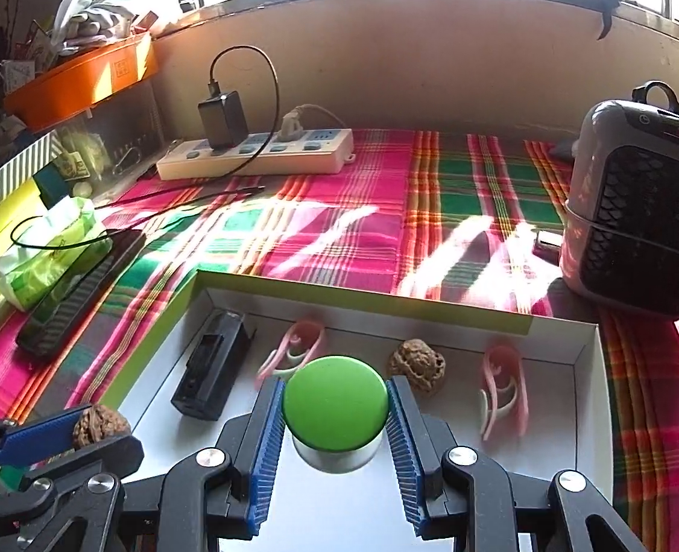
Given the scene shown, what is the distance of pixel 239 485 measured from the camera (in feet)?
0.230

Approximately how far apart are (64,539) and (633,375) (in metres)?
0.259

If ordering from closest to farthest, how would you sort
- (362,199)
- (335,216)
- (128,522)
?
(128,522) < (335,216) < (362,199)

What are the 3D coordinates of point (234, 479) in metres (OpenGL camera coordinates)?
(-0.023, -0.045, -0.072)

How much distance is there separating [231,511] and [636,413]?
0.681 feet

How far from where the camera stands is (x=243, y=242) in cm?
30.1

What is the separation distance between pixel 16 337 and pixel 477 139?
0.550 metres

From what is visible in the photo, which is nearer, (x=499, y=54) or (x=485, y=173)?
(x=485, y=173)

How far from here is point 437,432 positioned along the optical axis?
0.087 metres

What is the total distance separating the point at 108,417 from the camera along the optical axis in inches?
4.90

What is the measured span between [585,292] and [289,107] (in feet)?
1.531

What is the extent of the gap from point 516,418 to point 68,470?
19.0 cm

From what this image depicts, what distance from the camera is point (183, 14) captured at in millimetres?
454

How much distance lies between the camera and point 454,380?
183 mm

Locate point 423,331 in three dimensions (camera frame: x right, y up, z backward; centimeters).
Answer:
(4.5, -3.0, -19.6)

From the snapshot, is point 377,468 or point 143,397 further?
point 143,397

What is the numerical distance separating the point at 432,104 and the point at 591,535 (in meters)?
0.501

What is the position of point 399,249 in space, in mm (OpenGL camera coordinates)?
(44, 20, -272)

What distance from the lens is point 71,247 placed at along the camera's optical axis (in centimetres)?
29.6

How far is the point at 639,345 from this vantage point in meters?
0.178

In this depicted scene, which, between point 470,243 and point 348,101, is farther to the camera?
point 348,101

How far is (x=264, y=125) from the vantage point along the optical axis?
1.763 ft

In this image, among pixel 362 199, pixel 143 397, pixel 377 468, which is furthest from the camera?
pixel 362 199
